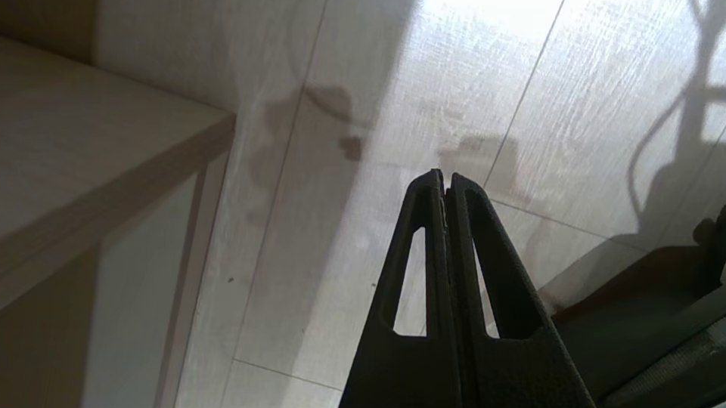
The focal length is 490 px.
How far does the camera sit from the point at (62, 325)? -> 52.5 cm
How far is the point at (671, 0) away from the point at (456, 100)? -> 20.4 cm
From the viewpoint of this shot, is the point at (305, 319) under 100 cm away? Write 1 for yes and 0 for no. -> 1
